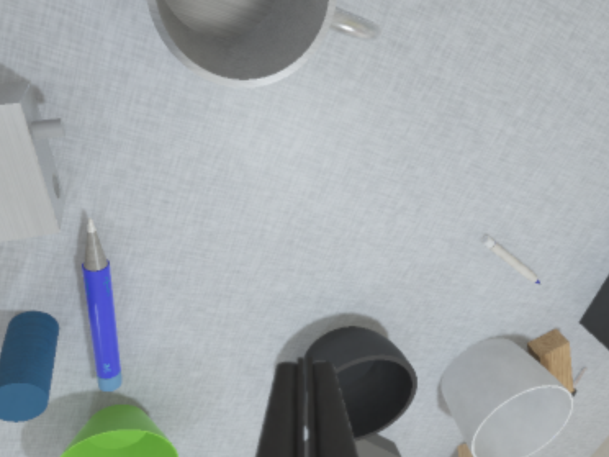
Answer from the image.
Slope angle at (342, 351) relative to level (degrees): 85
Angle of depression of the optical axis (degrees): 55
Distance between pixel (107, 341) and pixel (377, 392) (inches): 9.6
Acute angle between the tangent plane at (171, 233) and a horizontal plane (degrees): 0
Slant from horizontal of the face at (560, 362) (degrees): 0
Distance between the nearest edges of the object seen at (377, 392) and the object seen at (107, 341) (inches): 5.5
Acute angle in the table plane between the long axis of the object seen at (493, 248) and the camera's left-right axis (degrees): 41
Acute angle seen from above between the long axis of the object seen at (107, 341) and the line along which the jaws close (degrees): 84
